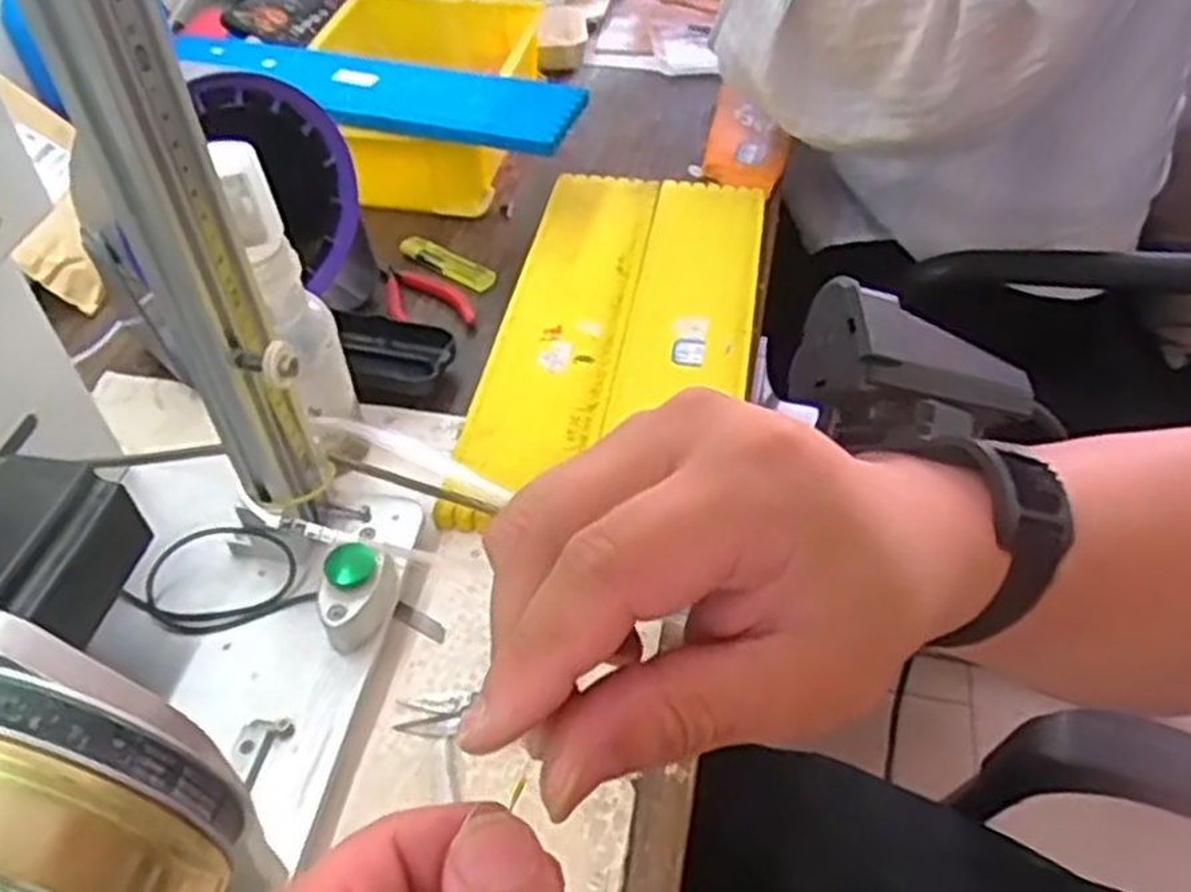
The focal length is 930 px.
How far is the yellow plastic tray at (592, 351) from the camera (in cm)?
61.4
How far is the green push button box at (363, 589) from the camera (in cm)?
44.5
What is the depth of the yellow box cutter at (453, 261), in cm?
67.4
